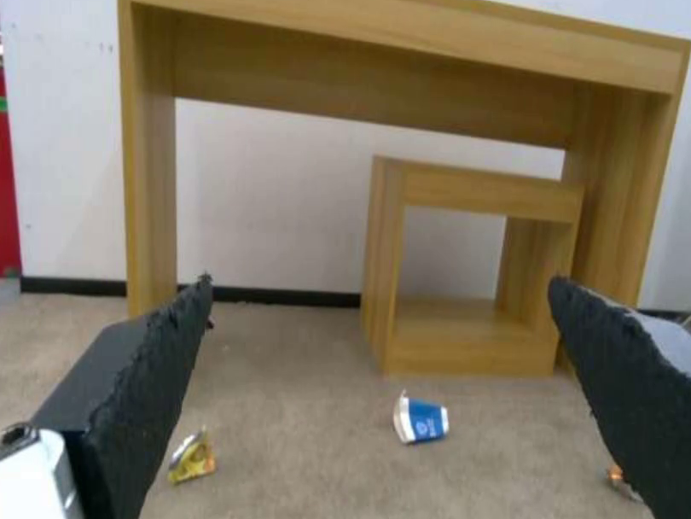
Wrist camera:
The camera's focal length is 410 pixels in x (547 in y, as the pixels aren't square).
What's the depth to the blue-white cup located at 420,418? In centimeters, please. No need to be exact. Depth: 96 cm.
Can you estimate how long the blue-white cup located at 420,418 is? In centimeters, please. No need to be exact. Maybe 13 cm.
